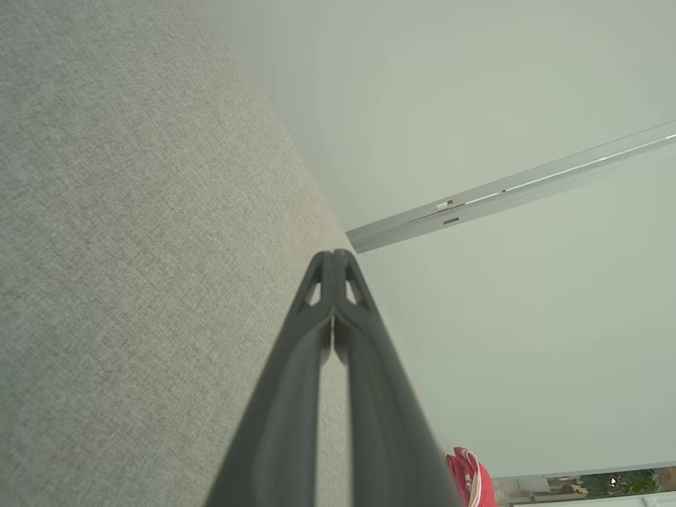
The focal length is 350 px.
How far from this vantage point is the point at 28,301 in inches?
4.91

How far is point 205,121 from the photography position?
0.25 m

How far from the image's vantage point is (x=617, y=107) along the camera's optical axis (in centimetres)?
58.5

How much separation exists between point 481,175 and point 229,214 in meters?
0.60

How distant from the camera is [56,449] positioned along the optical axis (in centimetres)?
12.2

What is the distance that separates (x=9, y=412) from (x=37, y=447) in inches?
0.66

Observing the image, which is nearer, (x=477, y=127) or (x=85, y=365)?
(x=85, y=365)

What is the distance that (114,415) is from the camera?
0.14m

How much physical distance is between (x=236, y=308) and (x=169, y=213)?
7.4 centimetres

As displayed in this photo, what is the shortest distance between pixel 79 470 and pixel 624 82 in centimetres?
80.8

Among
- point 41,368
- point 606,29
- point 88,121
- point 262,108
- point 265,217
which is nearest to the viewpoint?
point 41,368

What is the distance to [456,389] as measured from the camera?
1082 mm

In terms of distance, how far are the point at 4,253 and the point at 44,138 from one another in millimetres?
57

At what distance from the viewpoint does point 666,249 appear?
716 mm

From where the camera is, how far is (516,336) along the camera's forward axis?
3.043 ft

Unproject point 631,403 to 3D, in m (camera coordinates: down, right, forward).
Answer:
(0.406, 0.796, 0.947)

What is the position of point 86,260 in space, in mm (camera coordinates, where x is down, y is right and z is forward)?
(3, -113, 147)

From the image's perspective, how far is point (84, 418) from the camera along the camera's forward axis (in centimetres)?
13.3

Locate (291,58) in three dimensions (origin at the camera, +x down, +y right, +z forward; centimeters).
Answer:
(-36.5, -8.6, 62.4)

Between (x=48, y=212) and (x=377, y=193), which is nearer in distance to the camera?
(x=48, y=212)

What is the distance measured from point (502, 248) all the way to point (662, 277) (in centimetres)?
34.0

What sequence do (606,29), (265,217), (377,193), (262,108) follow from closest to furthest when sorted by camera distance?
(265,217), (262,108), (606,29), (377,193)

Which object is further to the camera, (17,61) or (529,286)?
(529,286)
